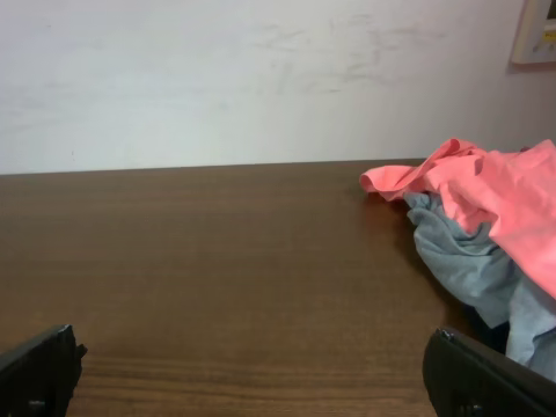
Q: What is the fingertip distance to the pink cloth @ (518, 191), in cm?
A: Around 36.7 cm
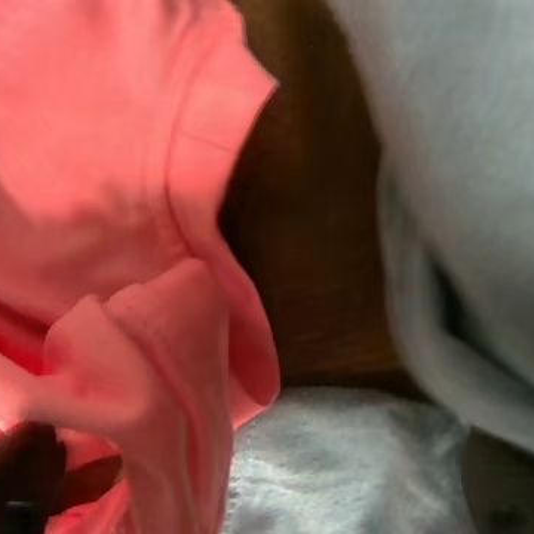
Q: What is the fingertip distance to the pale grey-blue garment @ (346, 467), in cm?
A: Around 3.9 cm
